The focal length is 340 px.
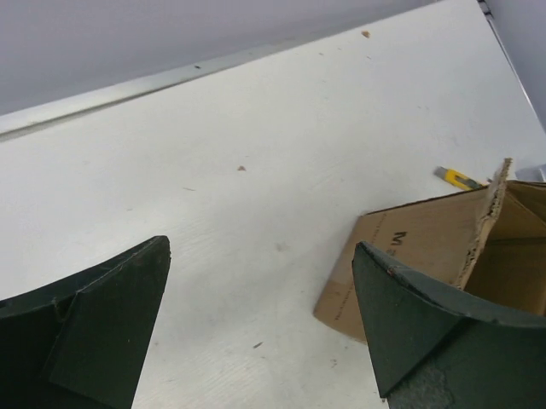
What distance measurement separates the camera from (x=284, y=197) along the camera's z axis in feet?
1.55

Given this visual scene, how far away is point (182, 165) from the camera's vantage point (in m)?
0.44

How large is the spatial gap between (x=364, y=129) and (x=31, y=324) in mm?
529

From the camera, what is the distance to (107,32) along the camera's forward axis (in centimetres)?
38.2

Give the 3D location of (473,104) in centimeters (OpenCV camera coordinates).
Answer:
(37.9, -19.4, 62.0)

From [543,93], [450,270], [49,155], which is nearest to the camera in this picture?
[450,270]

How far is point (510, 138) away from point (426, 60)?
0.739 feet

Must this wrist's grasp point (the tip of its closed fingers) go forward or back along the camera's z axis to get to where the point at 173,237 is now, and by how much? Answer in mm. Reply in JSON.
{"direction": "forward", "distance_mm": 269}

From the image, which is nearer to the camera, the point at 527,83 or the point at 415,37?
the point at 415,37

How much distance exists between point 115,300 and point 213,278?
0.33 meters

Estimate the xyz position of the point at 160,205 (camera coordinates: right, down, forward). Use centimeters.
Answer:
(-13.8, -0.3, 41.9)

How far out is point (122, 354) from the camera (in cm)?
10.4

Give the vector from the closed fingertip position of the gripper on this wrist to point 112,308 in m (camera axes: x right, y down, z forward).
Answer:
(-0.042, 0.012, -0.052)

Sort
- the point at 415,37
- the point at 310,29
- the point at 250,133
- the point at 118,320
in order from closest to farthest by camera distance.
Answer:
the point at 118,320, the point at 250,133, the point at 310,29, the point at 415,37

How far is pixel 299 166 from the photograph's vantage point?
0.49 m

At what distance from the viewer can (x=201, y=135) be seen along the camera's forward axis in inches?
17.74

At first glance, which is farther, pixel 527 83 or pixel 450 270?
pixel 527 83

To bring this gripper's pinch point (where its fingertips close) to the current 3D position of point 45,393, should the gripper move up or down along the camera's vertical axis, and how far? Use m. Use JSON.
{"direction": "down", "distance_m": 0.024}

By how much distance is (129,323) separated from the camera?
0.11 meters

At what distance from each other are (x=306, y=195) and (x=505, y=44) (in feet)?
2.04

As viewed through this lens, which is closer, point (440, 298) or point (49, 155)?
point (440, 298)

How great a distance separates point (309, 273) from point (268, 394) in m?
0.16

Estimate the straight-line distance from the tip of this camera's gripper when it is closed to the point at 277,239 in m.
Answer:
0.31

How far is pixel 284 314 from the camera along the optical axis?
44.5 centimetres

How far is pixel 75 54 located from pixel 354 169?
0.39 m

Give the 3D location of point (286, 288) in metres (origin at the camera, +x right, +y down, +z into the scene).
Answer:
(0.020, 0.108, 0.451)

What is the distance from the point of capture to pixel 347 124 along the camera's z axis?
0.53 metres
